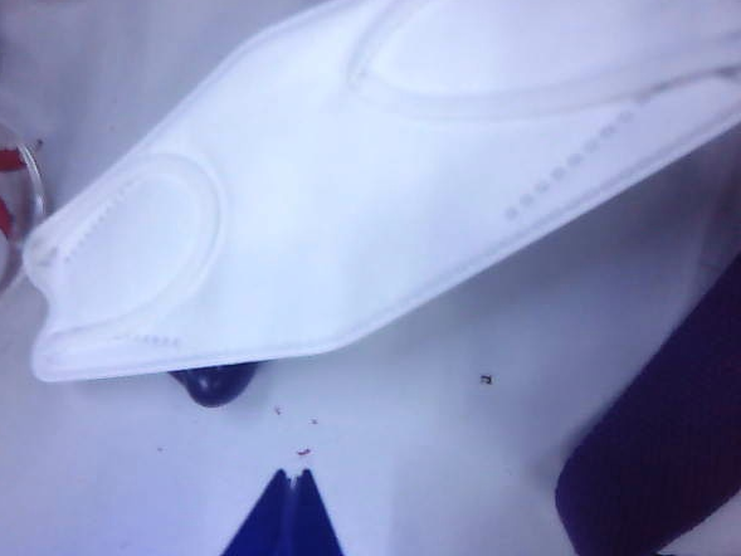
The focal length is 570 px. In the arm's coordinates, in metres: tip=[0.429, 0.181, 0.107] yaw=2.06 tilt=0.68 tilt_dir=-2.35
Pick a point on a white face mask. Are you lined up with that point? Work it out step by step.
White face mask: at (401, 135)
Spot straight below the gripper: (377, 404)
Gap right in the image ≈ 0.012 m
Gap up in the image ≈ 0.068 m
Image right, in the arm's axes = (cos(yaw), sin(yaw)) = (cos(2.06), sin(2.06)) = (-0.470, 0.883)
Image up, in the arm's axes = (-sin(yaw), cos(yaw)) = (-0.883, -0.470)
Move = gap right * image right + gap up * image up = 0.012 * (-0.470, 0.883) + 0.068 * (-0.883, -0.470) = (-0.066, -0.021) m
Goal = tip + move = (0.429, 0.181) + (-0.066, -0.021) = (0.363, 0.160) m
Length of the move = sqrt((-0.066)^2 + (-0.021)^2) = 0.069 m
Lined up (within 0.02 m)? 0.069 >= 0.02, so no
